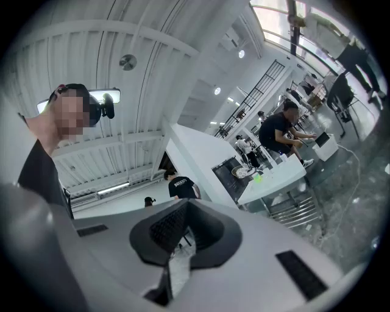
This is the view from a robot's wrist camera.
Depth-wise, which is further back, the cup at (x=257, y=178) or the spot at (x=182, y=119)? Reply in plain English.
Of the cup at (x=257, y=178) and the spot at (x=182, y=119), the one farther from the camera is the spot at (x=182, y=119).

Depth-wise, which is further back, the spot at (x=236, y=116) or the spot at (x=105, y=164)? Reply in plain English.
Of the spot at (x=236, y=116) and the spot at (x=105, y=164), the one farther from the camera is the spot at (x=236, y=116).

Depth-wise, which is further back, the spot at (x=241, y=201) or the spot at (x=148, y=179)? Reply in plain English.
Of the spot at (x=241, y=201) and the spot at (x=148, y=179), the one farther from the camera is the spot at (x=148, y=179).

